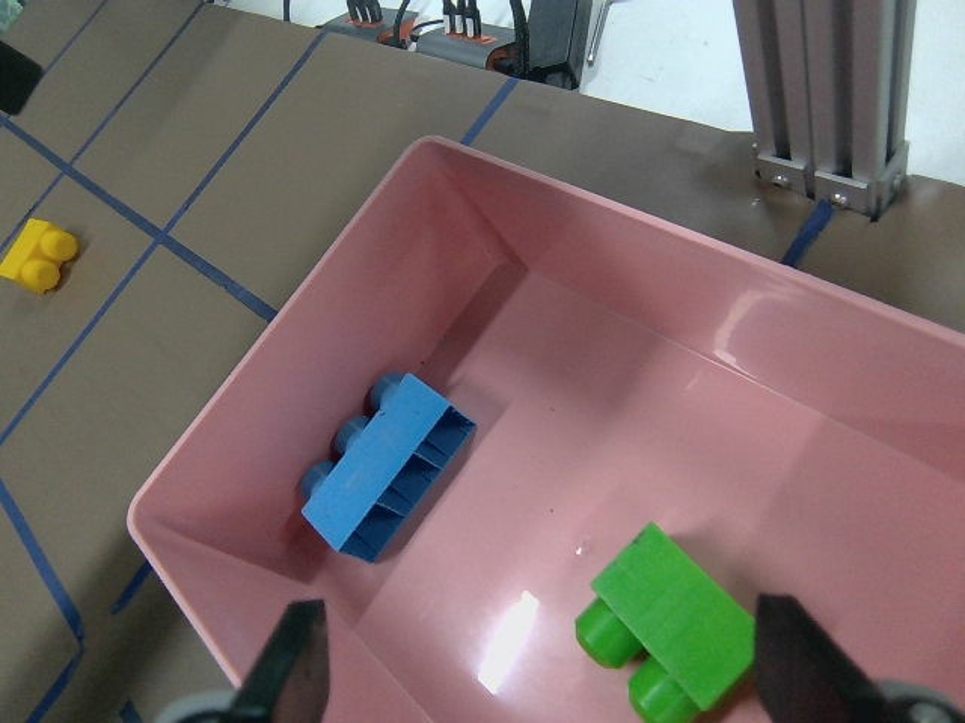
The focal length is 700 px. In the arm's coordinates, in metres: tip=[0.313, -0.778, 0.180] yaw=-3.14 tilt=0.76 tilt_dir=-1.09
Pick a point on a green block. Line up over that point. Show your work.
Green block: at (658, 603)
Spot straight below the gripper: (667, 681)
Offset right in the image ≈ 0.002 m
Offset up in the image ≈ 0.028 m
Image right, in the arm's axes = (cos(yaw), sin(yaw)) = (cos(-3.14), sin(-3.14)) = (-1.000, -0.002)
Image up, in the arm's axes = (-sin(yaw), cos(yaw)) = (0.002, -1.000)
Move = offset right · image right + offset up · image up = 0.002 · (-1.000, -0.002) + 0.028 · (0.002, -1.000) = (-0.002, -0.028) m
Goal = tip + move = (0.313, -0.778) + (-0.002, -0.028) = (0.311, -0.806) m
Distance to move = √((-0.002)² + (-0.028)²) = 0.028 m
Lined up before moving (within 0.02 m)? 0.028 ≥ 0.02, so no
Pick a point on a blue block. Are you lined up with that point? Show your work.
Blue block: at (397, 452)
Spot straight below the gripper: (667, 681)
Offset right in the image ≈ -0.123 m
Offset up in the image ≈ 0.116 m
Image right, in the arm's axes = (cos(yaw), sin(yaw)) = (cos(-3.14), sin(-3.14)) = (-1.000, -0.002)
Image up, in the arm's axes = (-sin(yaw), cos(yaw)) = (0.002, -1.000)
Move = offset right · image right + offset up · image up = -0.123 · (-1.000, -0.002) + 0.116 · (0.002, -1.000) = (0.123, -0.116) m
Goal = tip + move = (0.313, -0.778) + (0.123, -0.116) = (0.436, -0.894) m
Distance to move = √(0.123² + (-0.116)²) = 0.169 m
Lined up (within 0.02 m)? 0.169 ≥ 0.02, so no
